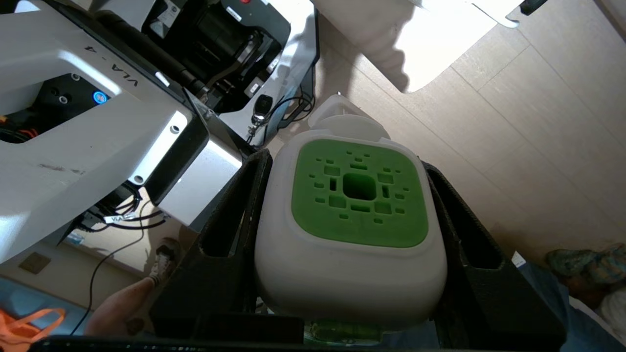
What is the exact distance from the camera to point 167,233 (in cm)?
157.1

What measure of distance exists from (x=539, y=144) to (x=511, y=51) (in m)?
0.399

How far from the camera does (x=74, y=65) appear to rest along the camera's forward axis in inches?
12.77

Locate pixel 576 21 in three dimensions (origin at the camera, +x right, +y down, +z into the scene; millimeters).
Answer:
(841, -507, 1029)

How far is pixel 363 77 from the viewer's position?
118.6 centimetres

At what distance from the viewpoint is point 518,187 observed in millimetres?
1334

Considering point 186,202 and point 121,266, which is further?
point 121,266

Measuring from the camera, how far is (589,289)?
1.445m

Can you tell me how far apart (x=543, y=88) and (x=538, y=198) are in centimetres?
47.8

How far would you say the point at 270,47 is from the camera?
885 millimetres

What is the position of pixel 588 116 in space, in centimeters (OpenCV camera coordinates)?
(100.6, -22.9, 117.6)

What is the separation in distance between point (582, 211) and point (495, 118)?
60.9 centimetres

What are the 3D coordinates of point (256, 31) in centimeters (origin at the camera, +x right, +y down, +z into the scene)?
(-16.5, -39.7, 85.6)

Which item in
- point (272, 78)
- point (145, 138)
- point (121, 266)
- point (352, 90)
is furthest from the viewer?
point (121, 266)

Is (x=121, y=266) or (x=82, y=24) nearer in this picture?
(x=82, y=24)

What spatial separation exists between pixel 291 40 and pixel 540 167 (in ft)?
3.652

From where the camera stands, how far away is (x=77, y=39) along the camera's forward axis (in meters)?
0.340

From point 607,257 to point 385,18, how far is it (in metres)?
1.684

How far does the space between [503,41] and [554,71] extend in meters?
0.219

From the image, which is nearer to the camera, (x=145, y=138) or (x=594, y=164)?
(x=145, y=138)

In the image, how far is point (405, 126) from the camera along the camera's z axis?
49.73 inches

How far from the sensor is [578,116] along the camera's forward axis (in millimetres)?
1180

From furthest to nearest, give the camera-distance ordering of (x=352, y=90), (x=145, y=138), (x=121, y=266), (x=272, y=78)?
(x=121, y=266) → (x=352, y=90) → (x=272, y=78) → (x=145, y=138)
